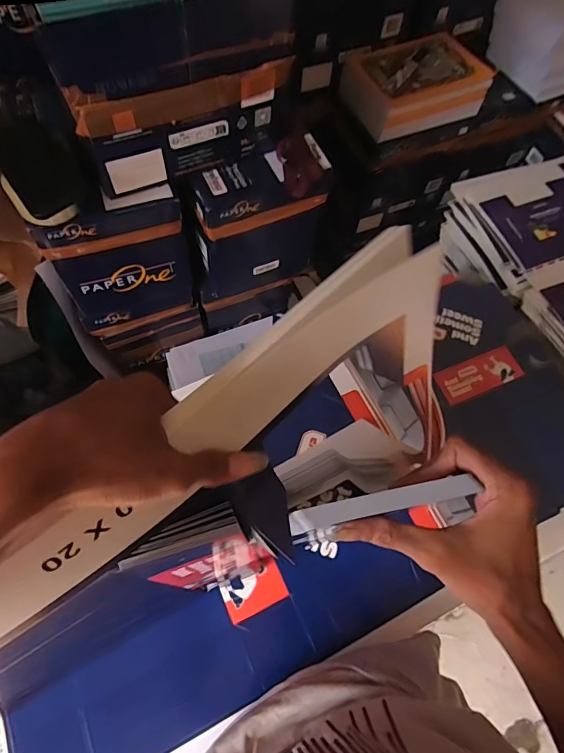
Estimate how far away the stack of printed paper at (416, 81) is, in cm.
108.7
